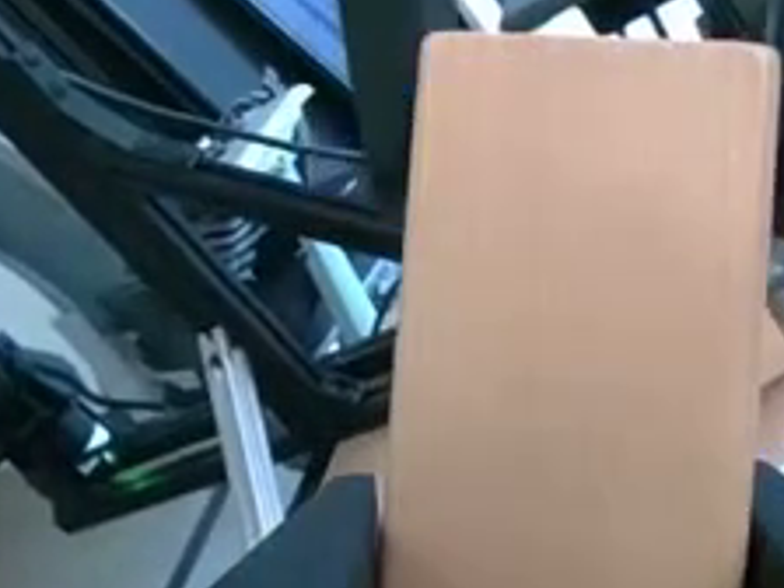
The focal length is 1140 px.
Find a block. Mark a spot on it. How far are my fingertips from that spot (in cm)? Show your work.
Where the fingertips would meet: pixel (535, 517), depth ≈ 10.9 cm
Block: pixel (593, 148), depth ≈ 9.3 cm
Ahead = object depth − fingertip depth = 9.3 − 10.9 = -1.6 cm
Right of the fingertips ≈ 0.3 cm
Down from the fingertips ≈ -3.3 cm
Distance = √(ahead² + right² + down²) = √((-1.6)² + 0.3² + (-3.3)²) = 3.7 cm
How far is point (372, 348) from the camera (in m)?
0.737
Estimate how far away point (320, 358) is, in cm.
71.7
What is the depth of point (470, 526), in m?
0.093
